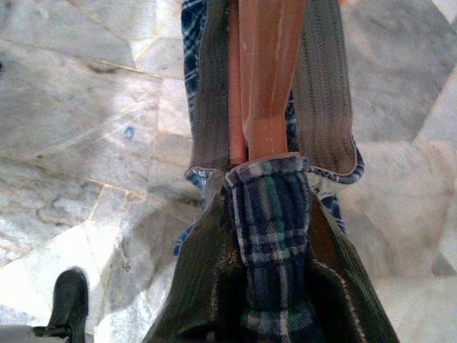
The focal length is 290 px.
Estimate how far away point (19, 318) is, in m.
0.618
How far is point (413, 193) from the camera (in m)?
0.714
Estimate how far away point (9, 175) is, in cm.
69.3
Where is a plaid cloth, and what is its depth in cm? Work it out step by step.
Position in the image: (268, 191)
Opposite edges: (241, 255), (306, 247)
Size in pixels = sqrt((306 - 241)^2 + (255 - 247)^2) = 65 px
Actual size ≈ 1.4 cm
Distance from the camera = focal length * actual size / size in pixels = 290 * 1.4 / 65 = 6.2 cm
